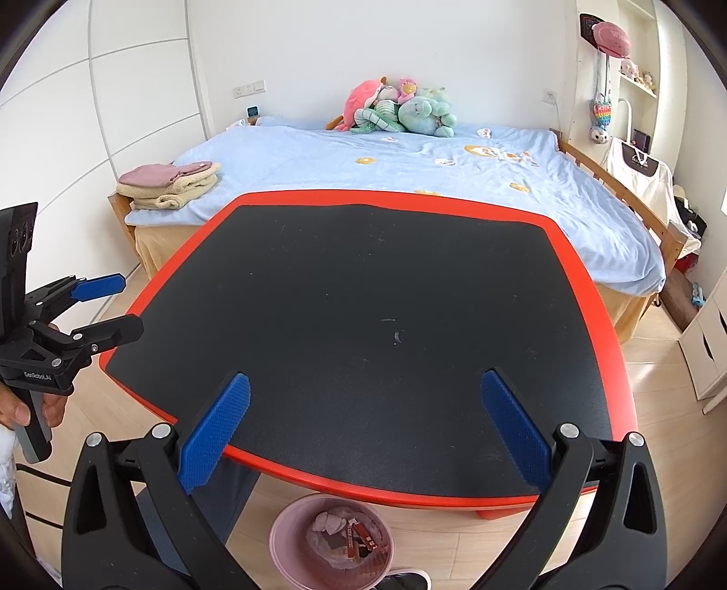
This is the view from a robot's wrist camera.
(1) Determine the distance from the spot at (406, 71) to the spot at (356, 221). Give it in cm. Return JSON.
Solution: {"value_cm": 130.7}
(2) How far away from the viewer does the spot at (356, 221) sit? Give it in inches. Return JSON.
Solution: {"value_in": 18.6}
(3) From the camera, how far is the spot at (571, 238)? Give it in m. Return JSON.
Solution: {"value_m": 0.522}
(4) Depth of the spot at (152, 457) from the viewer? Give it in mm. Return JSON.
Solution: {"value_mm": 51}
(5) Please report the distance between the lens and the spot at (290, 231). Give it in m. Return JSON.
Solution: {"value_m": 0.461}
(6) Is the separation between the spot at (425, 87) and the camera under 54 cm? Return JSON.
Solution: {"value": false}
